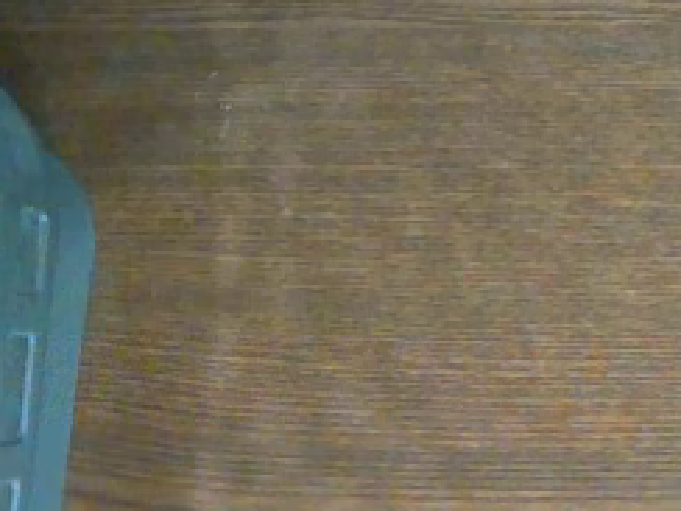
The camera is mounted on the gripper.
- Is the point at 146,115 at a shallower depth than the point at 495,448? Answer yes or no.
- no
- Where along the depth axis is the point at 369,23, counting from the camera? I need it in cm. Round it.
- 29 cm
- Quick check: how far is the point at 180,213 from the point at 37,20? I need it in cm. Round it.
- 8 cm
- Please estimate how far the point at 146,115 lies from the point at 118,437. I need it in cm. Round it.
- 10 cm
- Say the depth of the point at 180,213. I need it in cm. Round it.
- 30 cm
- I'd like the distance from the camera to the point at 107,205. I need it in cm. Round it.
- 30 cm
